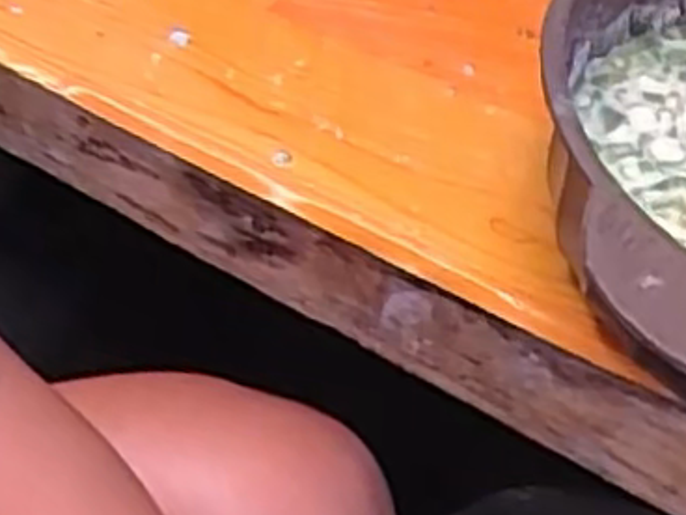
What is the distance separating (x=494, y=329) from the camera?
41.3 centimetres

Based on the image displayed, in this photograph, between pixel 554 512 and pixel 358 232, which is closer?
pixel 358 232

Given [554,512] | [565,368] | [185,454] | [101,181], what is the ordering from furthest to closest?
[554,512]
[101,181]
[185,454]
[565,368]

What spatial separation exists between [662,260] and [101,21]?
0.269 m

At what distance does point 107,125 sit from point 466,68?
146 millimetres

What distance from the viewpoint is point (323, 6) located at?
0.493 meters

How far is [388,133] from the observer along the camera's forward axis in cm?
44.1

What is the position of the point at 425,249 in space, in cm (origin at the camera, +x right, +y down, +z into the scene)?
(2.9, -0.3, 40.8)

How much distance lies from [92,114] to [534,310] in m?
0.189

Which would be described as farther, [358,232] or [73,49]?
[73,49]

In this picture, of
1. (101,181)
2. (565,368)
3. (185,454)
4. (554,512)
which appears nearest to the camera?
(565,368)

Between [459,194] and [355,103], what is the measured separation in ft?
0.196

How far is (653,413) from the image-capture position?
0.399 metres

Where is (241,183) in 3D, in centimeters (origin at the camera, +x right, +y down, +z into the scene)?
(-3.8, -2.7, 43.0)

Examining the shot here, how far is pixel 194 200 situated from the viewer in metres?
0.466

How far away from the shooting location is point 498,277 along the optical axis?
405 millimetres

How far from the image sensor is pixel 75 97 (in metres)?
0.454

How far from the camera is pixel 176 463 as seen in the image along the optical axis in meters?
0.448

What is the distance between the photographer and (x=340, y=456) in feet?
1.505

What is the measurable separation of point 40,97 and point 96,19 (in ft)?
0.133

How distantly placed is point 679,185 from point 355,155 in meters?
0.116

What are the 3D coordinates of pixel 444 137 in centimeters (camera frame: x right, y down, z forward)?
(3.9, -4.6, 44.2)

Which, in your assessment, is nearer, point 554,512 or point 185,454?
point 185,454
